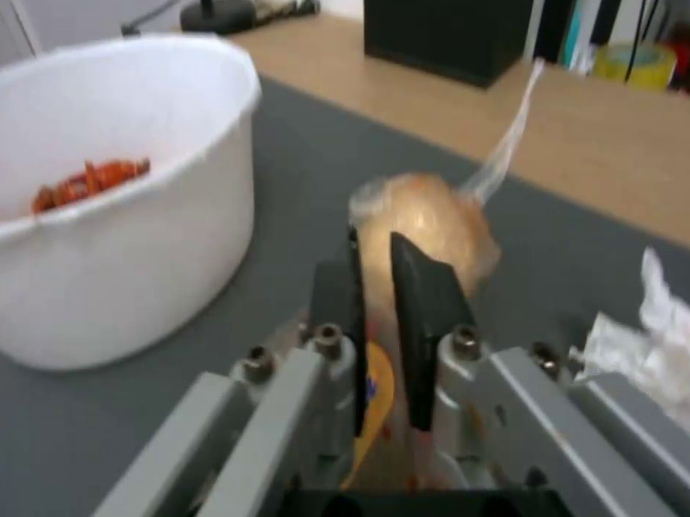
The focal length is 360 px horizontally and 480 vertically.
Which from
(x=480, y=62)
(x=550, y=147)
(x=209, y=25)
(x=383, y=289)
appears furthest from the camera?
(x=209, y=25)

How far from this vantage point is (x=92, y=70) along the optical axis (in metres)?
0.309

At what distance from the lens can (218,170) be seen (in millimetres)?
214

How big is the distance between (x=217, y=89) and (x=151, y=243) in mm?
142

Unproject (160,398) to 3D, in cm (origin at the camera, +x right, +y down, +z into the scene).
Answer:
(-10.8, 6.2, 20.8)

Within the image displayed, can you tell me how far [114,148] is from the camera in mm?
338

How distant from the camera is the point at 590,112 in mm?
398

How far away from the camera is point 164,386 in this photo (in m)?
0.212

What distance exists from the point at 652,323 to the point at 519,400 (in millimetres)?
150

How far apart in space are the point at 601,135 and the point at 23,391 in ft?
1.683

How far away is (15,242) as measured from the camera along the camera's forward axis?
0.157m

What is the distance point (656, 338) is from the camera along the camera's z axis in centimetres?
17.2

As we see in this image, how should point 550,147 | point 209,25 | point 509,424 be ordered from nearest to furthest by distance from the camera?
point 509,424
point 550,147
point 209,25

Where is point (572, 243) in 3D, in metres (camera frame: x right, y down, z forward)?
(0.173, -0.009, 0.267)

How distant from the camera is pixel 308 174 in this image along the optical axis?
351 millimetres

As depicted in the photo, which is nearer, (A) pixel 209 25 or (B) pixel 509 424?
(B) pixel 509 424

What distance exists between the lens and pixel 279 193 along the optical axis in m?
0.333

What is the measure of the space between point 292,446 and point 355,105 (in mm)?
424

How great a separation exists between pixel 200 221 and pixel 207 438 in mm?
168

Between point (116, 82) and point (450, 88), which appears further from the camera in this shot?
point (450, 88)

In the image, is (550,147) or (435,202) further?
(550,147)

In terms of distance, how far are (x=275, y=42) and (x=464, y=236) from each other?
1.745 feet

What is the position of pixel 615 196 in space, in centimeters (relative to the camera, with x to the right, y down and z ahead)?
(23.4, -4.0, 30.2)
